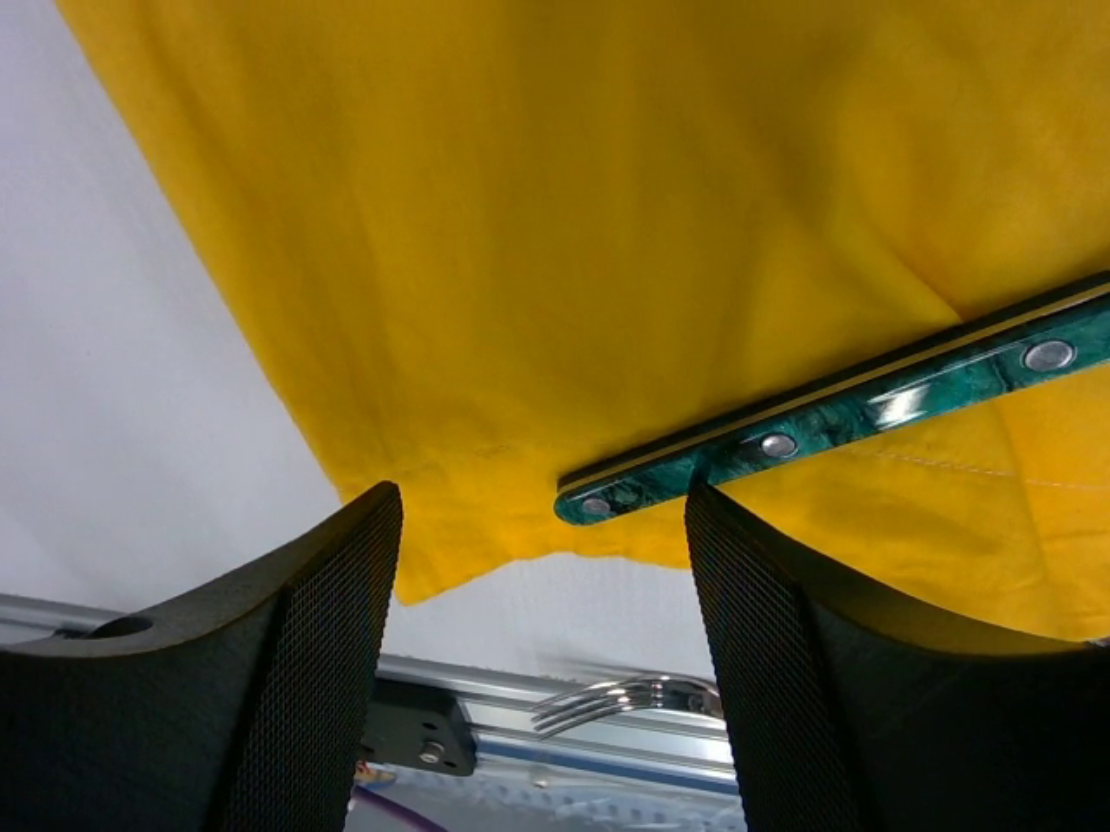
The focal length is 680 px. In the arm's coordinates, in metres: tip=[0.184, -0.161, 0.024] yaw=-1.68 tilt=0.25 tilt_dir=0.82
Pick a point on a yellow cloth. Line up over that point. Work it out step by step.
Yellow cloth: at (510, 238)
Going straight down, the gripper lands at: (549, 471)
Gap right in the image ≈ -0.007 m
Gap up in the image ≈ 0.058 m
Image right, in the arm's axes = (cos(yaw), sin(yaw)) = (cos(-1.68), sin(-1.68)) = (-0.109, -0.994)
Image up, in the arm's axes = (-sin(yaw), cos(yaw)) = (0.994, -0.109)
Move = gap right × image right + gap up × image up = -0.007 × (-0.109, -0.994) + 0.058 × (0.994, -0.109) = (0.058, 0.001) m
New position = tip + move = (0.184, -0.161) + (0.058, 0.001) = (0.242, -0.160) m
Distance to move = √(0.058² + 0.001²) = 0.058 m
Lined up already (within 0.02 m)? 0.058 ≥ 0.02, so no
